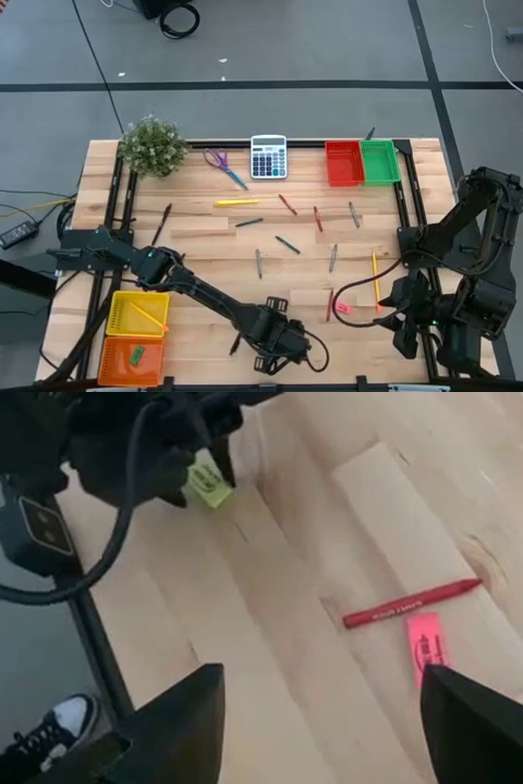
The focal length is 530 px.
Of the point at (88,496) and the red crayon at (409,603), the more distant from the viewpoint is the point at (88,496).
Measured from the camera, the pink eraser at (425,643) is 31.4 cm away.
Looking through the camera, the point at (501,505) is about 32.8 cm away.
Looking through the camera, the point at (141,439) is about 26.7 cm away.
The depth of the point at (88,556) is 41.6 cm.
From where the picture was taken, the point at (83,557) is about 41.7 cm away.
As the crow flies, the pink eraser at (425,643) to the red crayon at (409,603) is 2.8 cm.
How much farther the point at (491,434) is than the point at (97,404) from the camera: 7.2 cm.
